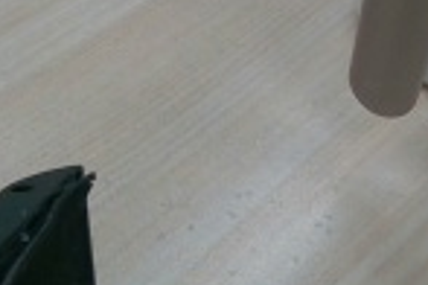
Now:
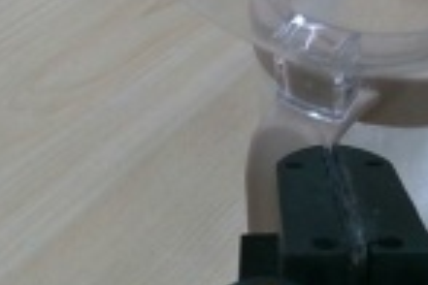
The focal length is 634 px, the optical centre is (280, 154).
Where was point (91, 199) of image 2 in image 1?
out of view
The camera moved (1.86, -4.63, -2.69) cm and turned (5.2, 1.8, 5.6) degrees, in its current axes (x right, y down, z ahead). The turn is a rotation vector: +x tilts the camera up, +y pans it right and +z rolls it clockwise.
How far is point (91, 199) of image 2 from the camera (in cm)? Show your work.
Match in image 1: out of view, so can't triangulate
Depth by eye ≈ 23.8 cm
